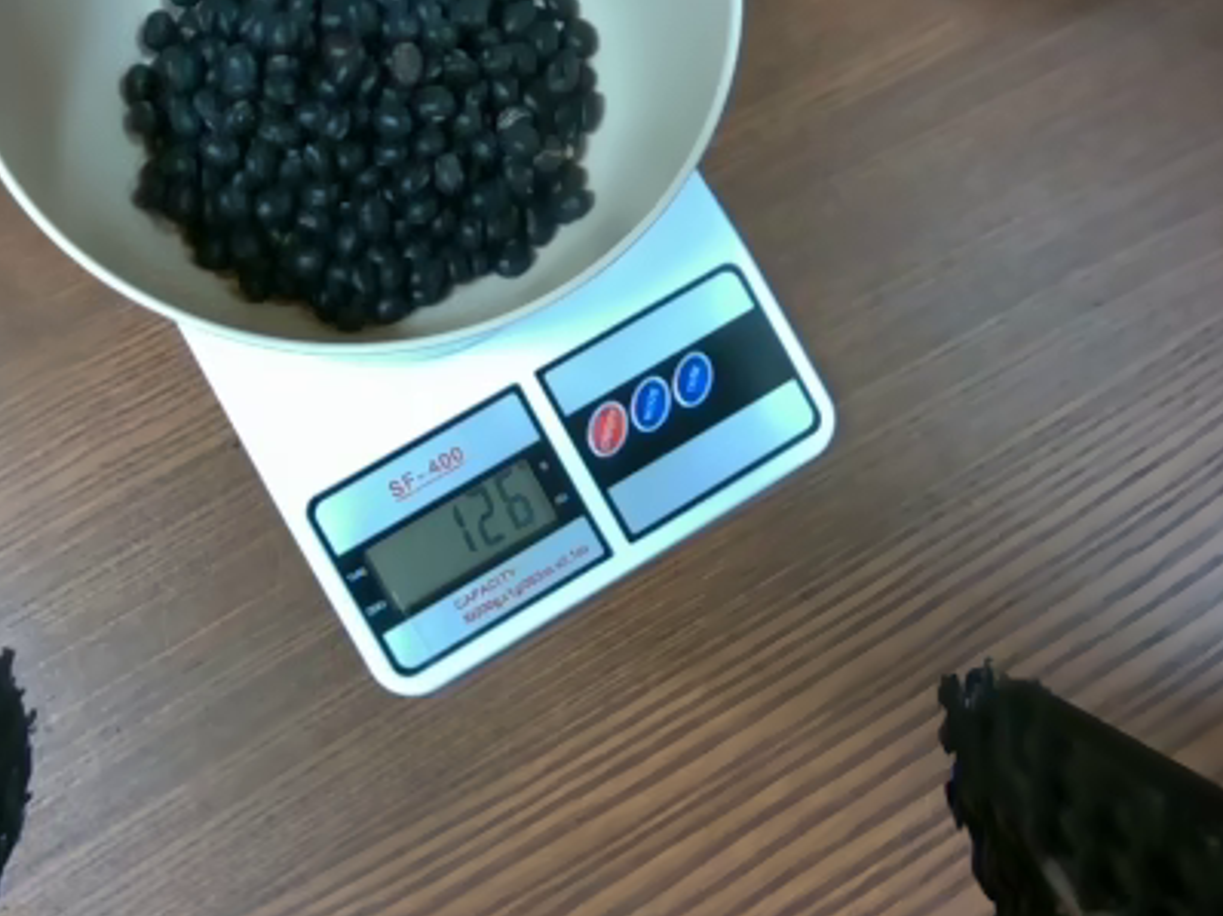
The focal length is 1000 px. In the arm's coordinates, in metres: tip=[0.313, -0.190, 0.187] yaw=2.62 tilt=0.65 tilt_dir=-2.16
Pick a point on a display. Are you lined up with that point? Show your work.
Display: pixel (470, 528)
Where the gripper would land if it went straight down: (472, 614)
Offset right in the picture ≈ 0.000 m
Offset up in the picture ≈ 0.023 m
Picture right, in the arm's axes = (cos(yaw), sin(yaw)) = (cos(2.62), sin(2.62)) = (-0.867, 0.498)
Picture up, in the arm's axes = (-sin(yaw), cos(yaw)) = (-0.498, -0.867)
Move = offset right * picture right + offset up * picture up = 0.000 * (-0.867, 0.498) + 0.023 * (-0.498, -0.867) = (-0.011, -0.020) m
New position = tip + move = (0.313, -0.190) + (-0.011, -0.020) = (0.302, -0.210) m
Length of the move = sqrt((-0.011)^2 + (-0.020)^2) = 0.023 m
Lined up (within 0.02 m)? 0.023 >= 0.02, so no
